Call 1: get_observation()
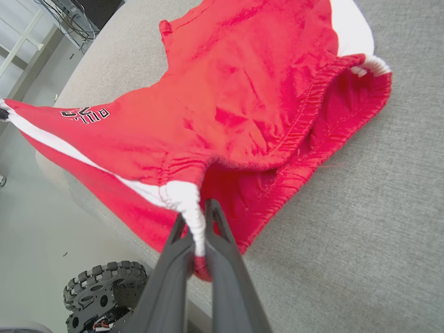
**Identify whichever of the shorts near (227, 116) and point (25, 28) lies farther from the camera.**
point (25, 28)

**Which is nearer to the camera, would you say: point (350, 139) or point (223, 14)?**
point (350, 139)

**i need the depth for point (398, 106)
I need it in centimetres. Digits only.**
17.8

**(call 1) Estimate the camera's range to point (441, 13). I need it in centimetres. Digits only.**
19.5

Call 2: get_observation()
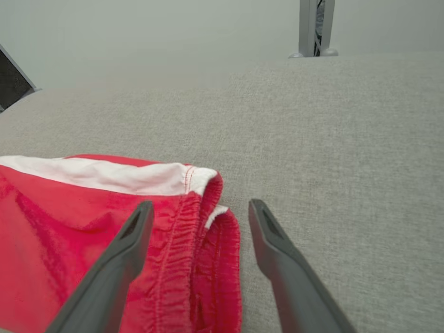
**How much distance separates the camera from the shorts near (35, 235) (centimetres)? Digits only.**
17.7

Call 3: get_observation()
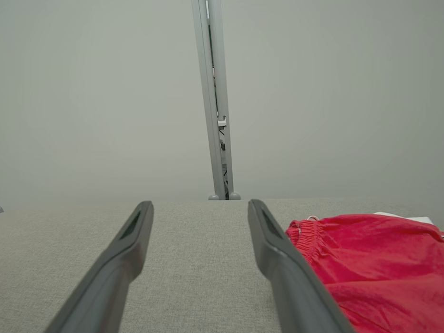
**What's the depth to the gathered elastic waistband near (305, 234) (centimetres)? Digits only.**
25.4

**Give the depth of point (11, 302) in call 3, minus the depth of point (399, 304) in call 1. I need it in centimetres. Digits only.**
12.6

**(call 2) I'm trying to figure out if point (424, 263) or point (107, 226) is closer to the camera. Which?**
point (424, 263)

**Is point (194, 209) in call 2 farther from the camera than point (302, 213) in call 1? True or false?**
False

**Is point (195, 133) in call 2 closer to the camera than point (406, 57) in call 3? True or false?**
True

